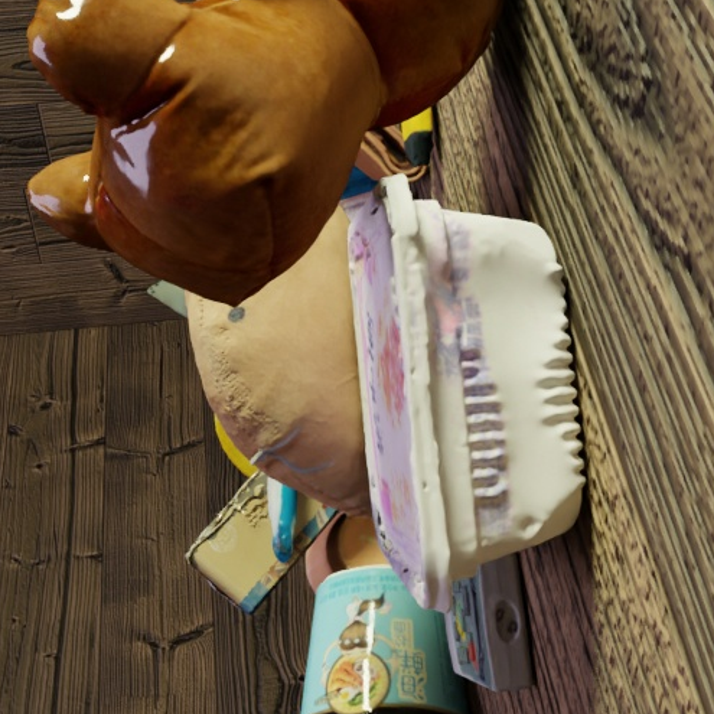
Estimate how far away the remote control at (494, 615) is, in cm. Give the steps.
Edges: (486, 562), (502, 691)
Physical size parallel to the image plane ≈ 5.9 cm
Size in pixels = √((502 − 486)² + (691 − 562)²) = 130 px
Focal length ≈ 1320 px
Distance from the camera = focal length × physical size ÷ size in pixels = 1320 × 5.9 ÷ 130 = 59.9 cm
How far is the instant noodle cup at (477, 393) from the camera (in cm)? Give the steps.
Edges: (400, 177), (442, 612)
Physical size parallel to the image plane ≈ 15.7 cm
Size in pixels = √((442 − 400)² + (612 − 177)²) = 437 px
Distance from the camera = focal length × physical size ÷ size in pixels = 1320 × 15.7 ÷ 437 = 47.4 cm
